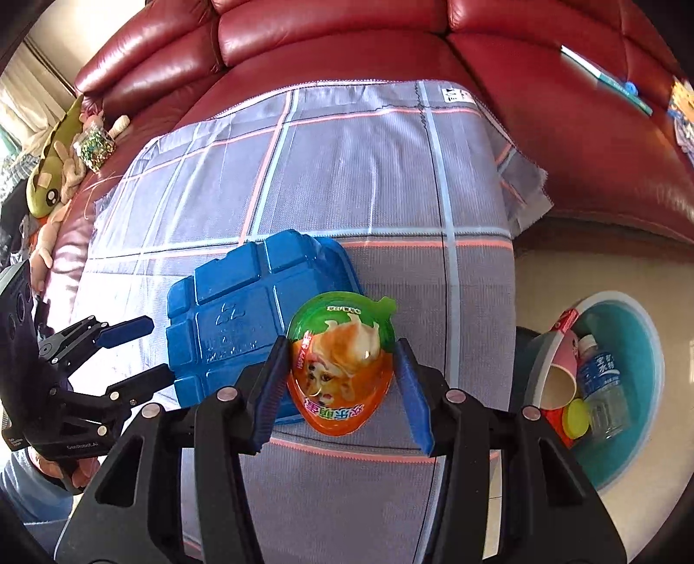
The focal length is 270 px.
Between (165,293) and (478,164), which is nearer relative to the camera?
(478,164)

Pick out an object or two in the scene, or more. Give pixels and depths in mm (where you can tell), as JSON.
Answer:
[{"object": "paper cup", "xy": [562, 378], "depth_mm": 201}, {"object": "egg-shaped snack cup", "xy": [341, 365], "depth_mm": 103}, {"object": "plaid-covered sofa", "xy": [391, 195], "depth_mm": 208}, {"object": "overturned blue tray", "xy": [230, 317], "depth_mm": 143}, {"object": "water bottle", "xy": [603, 391]}]

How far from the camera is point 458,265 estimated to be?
0.576 ft

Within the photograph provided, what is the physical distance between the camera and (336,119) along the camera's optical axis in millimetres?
258

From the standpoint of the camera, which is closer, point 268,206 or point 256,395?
point 256,395

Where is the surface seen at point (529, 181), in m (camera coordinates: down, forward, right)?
(-0.136, 0.286, 0.260)

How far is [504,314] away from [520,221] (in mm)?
245

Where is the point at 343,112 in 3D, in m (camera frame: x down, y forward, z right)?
(-0.190, 0.261, 0.001)

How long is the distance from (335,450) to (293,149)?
27.6 centimetres

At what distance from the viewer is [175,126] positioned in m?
0.477

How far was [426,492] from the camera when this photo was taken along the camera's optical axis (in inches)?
5.06

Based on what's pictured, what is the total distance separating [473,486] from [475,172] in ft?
0.741

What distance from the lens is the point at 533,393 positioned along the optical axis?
0.174 m

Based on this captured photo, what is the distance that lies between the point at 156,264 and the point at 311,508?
11.19 inches

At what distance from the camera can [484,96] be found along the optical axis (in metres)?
0.331

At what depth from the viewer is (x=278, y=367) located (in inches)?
3.59

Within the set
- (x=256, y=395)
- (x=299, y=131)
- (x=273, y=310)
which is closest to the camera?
(x=256, y=395)

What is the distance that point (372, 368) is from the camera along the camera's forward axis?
106 mm
